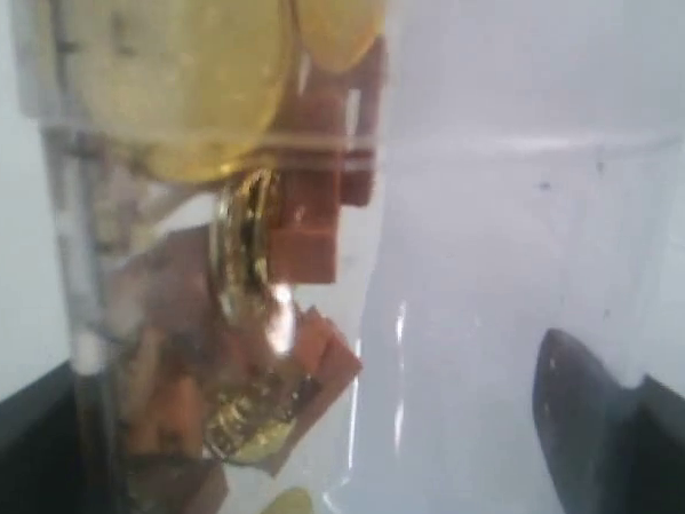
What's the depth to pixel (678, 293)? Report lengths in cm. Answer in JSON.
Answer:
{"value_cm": 40.8}
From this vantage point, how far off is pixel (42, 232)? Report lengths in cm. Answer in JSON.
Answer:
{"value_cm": 24.9}
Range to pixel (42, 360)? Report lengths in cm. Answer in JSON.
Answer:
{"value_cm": 27.1}
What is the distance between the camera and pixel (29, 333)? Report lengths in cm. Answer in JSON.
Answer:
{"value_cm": 25.9}
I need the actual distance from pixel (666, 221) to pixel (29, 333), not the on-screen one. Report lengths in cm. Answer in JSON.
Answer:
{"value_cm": 40.9}
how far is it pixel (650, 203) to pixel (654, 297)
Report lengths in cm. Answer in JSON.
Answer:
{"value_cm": 6.8}
